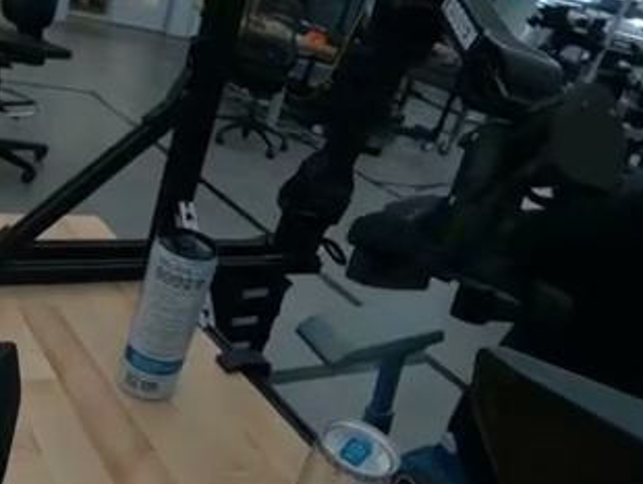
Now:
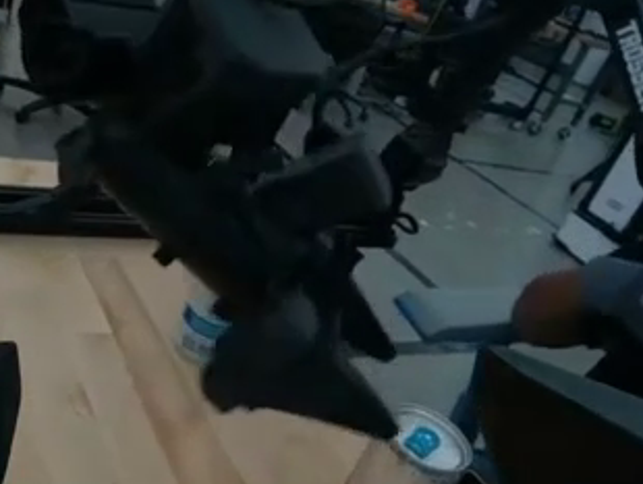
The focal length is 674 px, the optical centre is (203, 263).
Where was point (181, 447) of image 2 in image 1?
[132, 482]
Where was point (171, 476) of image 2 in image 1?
out of view
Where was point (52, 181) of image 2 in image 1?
out of view
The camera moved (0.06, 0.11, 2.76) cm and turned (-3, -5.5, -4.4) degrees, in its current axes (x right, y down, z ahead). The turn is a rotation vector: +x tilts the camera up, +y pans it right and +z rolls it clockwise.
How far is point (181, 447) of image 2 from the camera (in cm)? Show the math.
Same point in image 1: (132, 482)
Lens distortion: small
Without the rotation = (132, 482) rotated by (3, 5.5, 4.4) degrees = (183, 439)
Disparity in y = 439 - 447 = -8 px, too small to triangulate
Depth: about 51.0 cm
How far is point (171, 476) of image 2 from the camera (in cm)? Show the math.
Same point in image 1: out of view, so can't triangulate
Depth: about 48.3 cm
